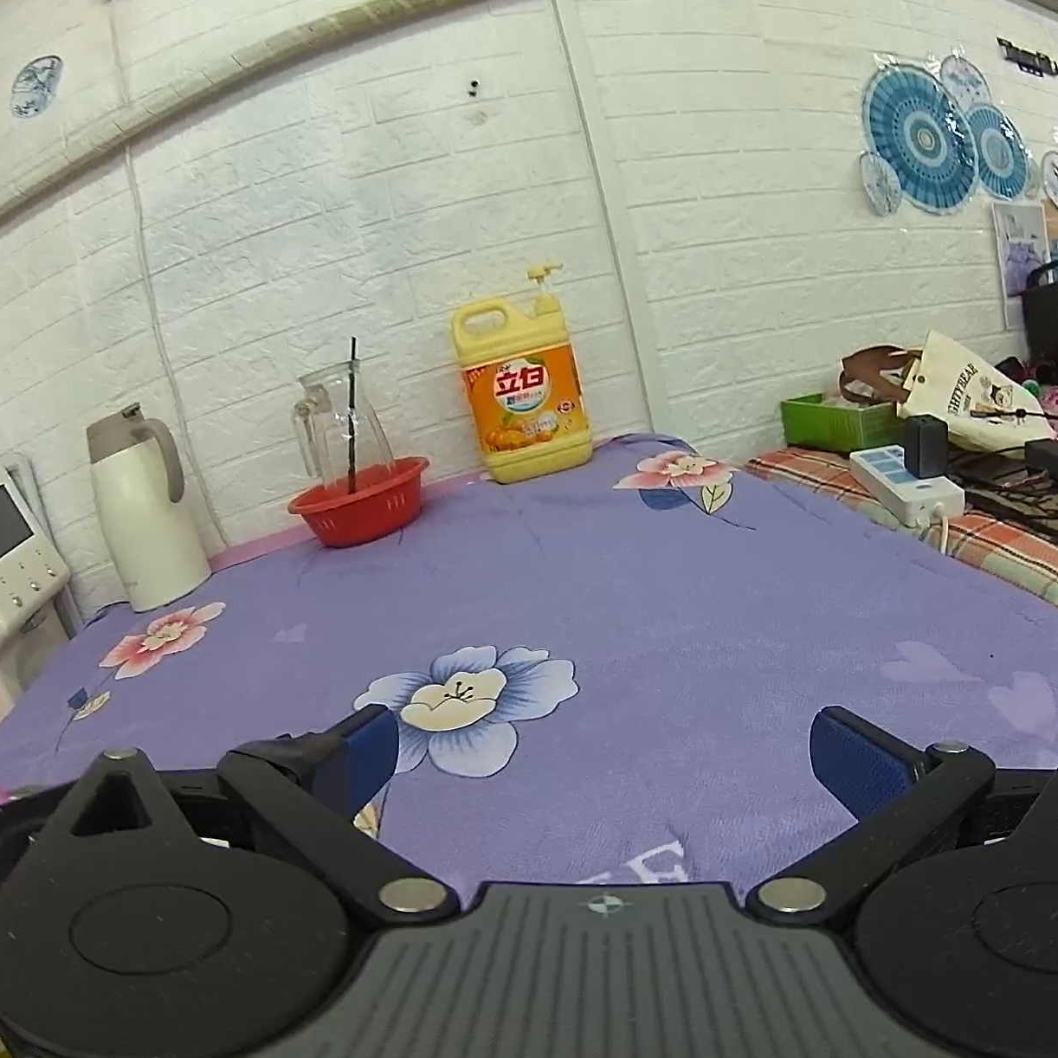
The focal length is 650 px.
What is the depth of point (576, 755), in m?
0.284
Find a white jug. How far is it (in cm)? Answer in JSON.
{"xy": [138, 472], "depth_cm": 62.4}
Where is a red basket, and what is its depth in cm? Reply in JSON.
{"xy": [383, 504], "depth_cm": 67.8}
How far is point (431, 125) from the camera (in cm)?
71.0
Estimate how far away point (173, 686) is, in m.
0.434
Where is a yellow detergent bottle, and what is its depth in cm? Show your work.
Location: (522, 386)
Edge pixels: (464, 384), (575, 364)
Size in the image = sqrt((575 - 464)^2 + (384 - 364)^2) = 113 px
Actual size: about 13.6 cm
Distance from the camera = focal length * actual size / size in the image = 650 * 13.6 / 113 = 78.2 cm
